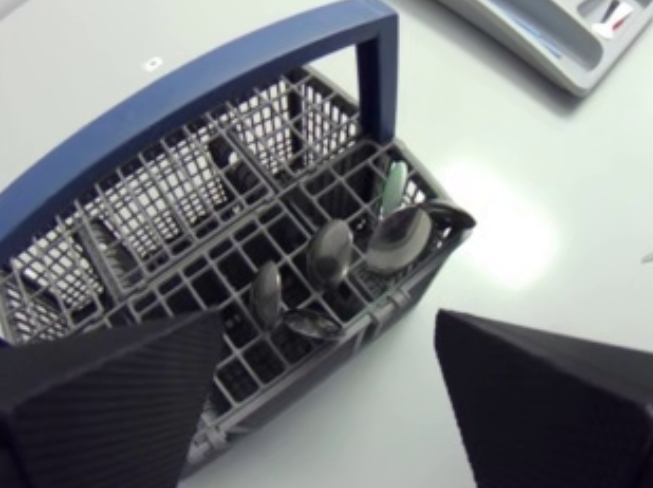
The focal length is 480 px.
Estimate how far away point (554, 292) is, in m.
0.330
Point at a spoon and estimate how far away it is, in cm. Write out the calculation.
Position in the image: (332, 244)
Edge pixels: (325, 288), (334, 221)
Apparent span = sqrt((334 - 325)^2 + (288 - 221)^2) = 68 px
True span ≈ 3.0 cm
Depth = focal length * true span / apparent span = 480 * 3.0 / 68 = 21.2 cm
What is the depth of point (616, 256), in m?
0.343
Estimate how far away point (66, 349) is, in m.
0.061
